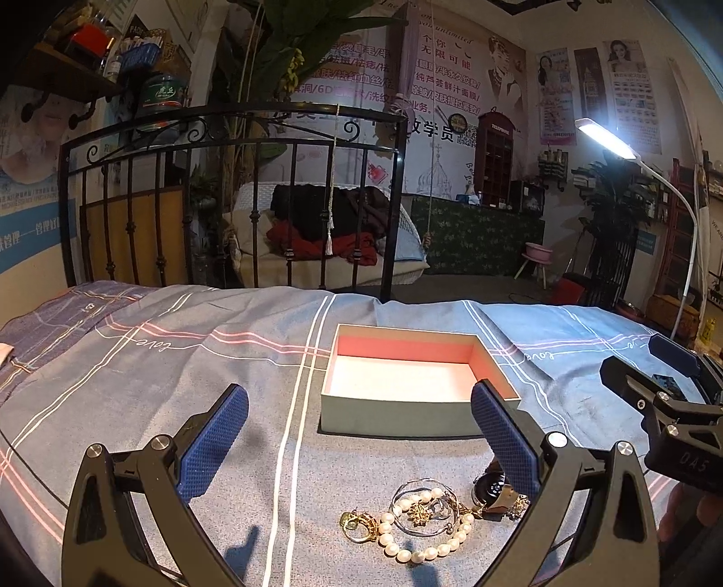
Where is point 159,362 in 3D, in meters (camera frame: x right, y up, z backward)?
(-0.267, -0.078, -0.292)

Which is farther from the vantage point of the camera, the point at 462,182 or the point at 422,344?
the point at 462,182

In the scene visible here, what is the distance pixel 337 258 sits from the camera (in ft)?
4.714

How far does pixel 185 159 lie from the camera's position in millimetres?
1007

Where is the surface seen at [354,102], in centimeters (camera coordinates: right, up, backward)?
(-6.3, 192.7, -213.6)

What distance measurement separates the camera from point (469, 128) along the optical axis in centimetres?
250.4

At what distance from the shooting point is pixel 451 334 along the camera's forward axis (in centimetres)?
36.6

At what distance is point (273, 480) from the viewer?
179 millimetres

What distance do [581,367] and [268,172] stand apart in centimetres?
252.6

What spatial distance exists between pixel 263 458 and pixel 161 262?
2.675ft

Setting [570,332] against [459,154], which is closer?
[570,332]

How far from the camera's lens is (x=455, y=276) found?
101.76 inches

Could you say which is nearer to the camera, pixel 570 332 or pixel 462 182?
pixel 570 332

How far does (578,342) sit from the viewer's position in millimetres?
429

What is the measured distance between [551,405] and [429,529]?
0.797ft

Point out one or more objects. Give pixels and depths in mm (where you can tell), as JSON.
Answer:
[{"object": "pearl bracelet", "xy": [423, 545]}, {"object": "bedspread", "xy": [136, 384], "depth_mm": 246}, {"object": "gold ring", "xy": [359, 524]}, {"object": "box", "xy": [397, 413], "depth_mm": 235}, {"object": "watch", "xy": [493, 490], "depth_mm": 164}]

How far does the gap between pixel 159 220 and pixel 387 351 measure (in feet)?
2.647

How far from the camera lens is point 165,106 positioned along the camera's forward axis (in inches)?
30.83
